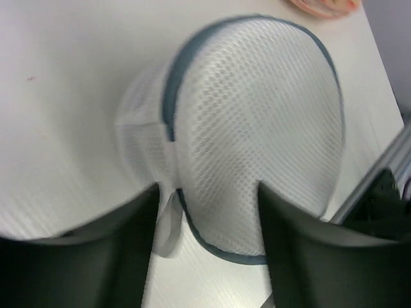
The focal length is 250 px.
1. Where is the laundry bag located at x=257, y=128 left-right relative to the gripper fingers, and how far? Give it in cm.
right 3.1 centimetres
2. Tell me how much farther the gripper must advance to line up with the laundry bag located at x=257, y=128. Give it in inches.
1.2 inches
